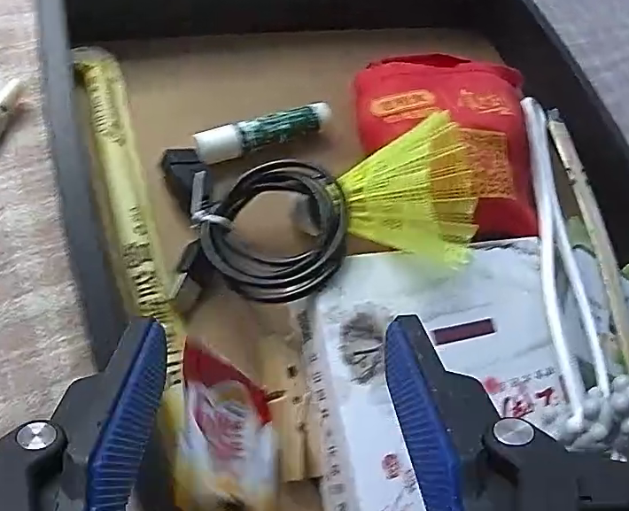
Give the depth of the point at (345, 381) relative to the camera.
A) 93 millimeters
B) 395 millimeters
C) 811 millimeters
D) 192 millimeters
D
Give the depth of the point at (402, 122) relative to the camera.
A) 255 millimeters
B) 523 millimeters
A
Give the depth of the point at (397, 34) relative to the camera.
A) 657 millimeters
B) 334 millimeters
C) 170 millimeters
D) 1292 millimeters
B
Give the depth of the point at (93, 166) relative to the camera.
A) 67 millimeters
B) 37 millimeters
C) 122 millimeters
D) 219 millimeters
D
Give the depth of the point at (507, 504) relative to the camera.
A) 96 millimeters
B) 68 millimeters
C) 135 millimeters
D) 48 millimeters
B
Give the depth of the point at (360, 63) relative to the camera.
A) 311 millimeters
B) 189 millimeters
A
